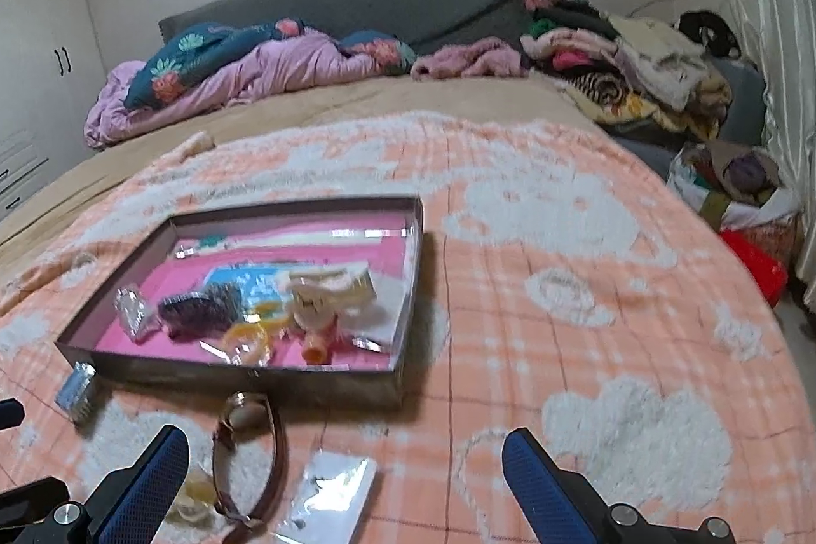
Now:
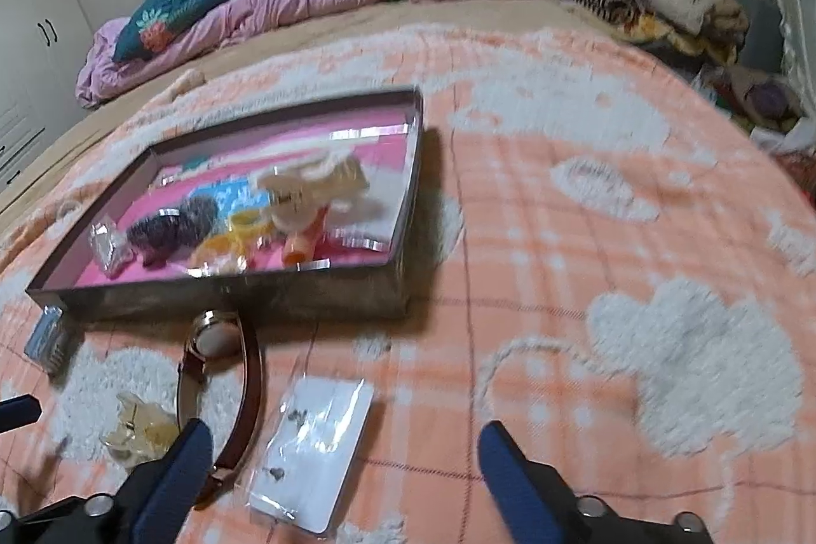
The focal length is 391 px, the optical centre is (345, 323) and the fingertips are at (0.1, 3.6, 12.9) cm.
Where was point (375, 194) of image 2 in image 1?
[380, 300]
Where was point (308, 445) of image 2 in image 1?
[326, 503]
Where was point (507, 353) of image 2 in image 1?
[478, 439]
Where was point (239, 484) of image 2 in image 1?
[267, 532]
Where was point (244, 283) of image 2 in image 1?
[272, 373]
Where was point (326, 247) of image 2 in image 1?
[339, 345]
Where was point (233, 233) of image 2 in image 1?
[258, 324]
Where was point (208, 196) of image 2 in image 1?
[233, 283]
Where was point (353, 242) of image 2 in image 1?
[361, 343]
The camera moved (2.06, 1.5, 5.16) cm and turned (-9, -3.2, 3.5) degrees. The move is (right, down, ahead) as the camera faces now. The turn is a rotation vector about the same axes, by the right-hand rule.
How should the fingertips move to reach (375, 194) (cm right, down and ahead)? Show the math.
Match in image 1: (380, 300)
Lens distortion: too large to triangulate
Depth ≈ 22.5 cm
Right of the camera ≈ 1.8 cm
Down from the camera ≈ -7.8 cm
Offset = (right, down, depth) − fingertips = (1.8, -7.8, 22.5) − (0.1, 3.6, 12.9) = (1.7, -11.4, 9.6) cm
Would the fingertips close on that exact spot? no
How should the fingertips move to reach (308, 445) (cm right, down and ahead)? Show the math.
Match in image 1: (326, 503)
Lens distortion: small
Corrected for the turn = (326, 503) rotated by (9, 3.2, -3.5) degrees = (357, 433)
Shift in x = 357 − 308 = 49 px
Pixels from centre = 357 − 345 = 12 px
Depth = (focal length × move right − pixels from centre × move ahead) / shift = (391 × 2.06 − 12 × 5.16) / 49 = (805.46 − 61.92) / 49 = 743.54 / 49 = 15.2 cm
Right of the camera ≈ -1.5 cm
Down from the camera ≈ 4.9 cm
Offset = (right, down, depth) − fingertips = (-1.5, 4.9, 15.2) − (0.1, 3.6, 12.9) = (-1.6, 1.3, 2.3) cm
Would the fingertips close on that exact spot? no
